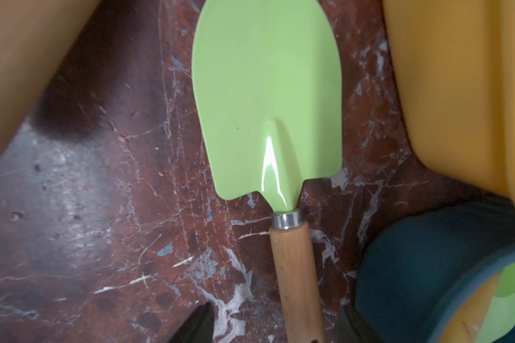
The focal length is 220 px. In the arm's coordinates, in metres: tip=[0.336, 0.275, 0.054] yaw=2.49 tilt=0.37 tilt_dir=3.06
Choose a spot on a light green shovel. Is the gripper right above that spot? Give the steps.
Light green shovel: pixel (266, 70)
Where the gripper would land: (253, 257)
Gap right in the image ≈ 0.007 m
Gap up in the image ≈ 0.097 m
Image right, in the arm's axes = (cos(yaw), sin(yaw)) = (cos(2.49), sin(2.49)) = (-0.795, 0.606)
Image up, in the arm's axes = (-sin(yaw), cos(yaw)) = (-0.606, -0.795)
Move = gap right × image right + gap up × image up = 0.007 × (-0.795, 0.606) + 0.097 × (-0.606, -0.795) = (-0.064, -0.073) m
Target = tip + move = (0.336, 0.275) + (-0.064, -0.073) = (0.272, 0.202) m
Distance to move = √((-0.064)² + (-0.073)²) = 0.097 m
Lined up (within 0.02 m)? 0.097 ≥ 0.02, so no
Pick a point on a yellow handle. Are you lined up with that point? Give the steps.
Yellow handle: pixel (293, 251)
Where the gripper would land: (253, 257)
Gap right in the image ≈ 0.017 m
Gap up in the image ≈ 0.014 m
Image right, in the arm's axes = (cos(yaw), sin(yaw)) = (cos(2.49), sin(2.49)) = (-0.795, 0.606)
Image up, in the arm's axes = (-sin(yaw), cos(yaw)) = (-0.606, -0.795)
Move = gap right × image right + gap up × image up = 0.017 × (-0.795, 0.606) + 0.014 × (-0.606, -0.795) = (-0.022, -0.001) m
Target = tip + move = (0.336, 0.275) + (-0.022, -0.001) = (0.314, 0.274) m
Distance to move = √((-0.022)² + (-0.001)²) = 0.022 m
Lined up (within 0.02 m)? 0.022 ≥ 0.02, so no
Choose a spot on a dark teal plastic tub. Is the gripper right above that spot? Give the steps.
Dark teal plastic tub: pixel (432, 258)
Where the gripper would land: (253, 257)
Gap right in the image ≈ 0.083 m
Gap up in the image ≈ 0.013 m
Image right, in the arm's axes = (cos(yaw), sin(yaw)) = (cos(2.49), sin(2.49)) = (-0.795, 0.606)
Image up, in the arm's axes = (-sin(yaw), cos(yaw)) = (-0.606, -0.795)
Move = gap right × image right + gap up × image up = 0.083 × (-0.795, 0.606) + 0.013 × (-0.606, -0.795) = (-0.074, 0.040) m
Target = tip + move = (0.336, 0.275) + (-0.074, 0.040) = (0.262, 0.315) m
Distance to move = √((-0.074)² + 0.040²) = 0.084 m
Lined up (within 0.02 m)? 0.084 ≥ 0.02, so no
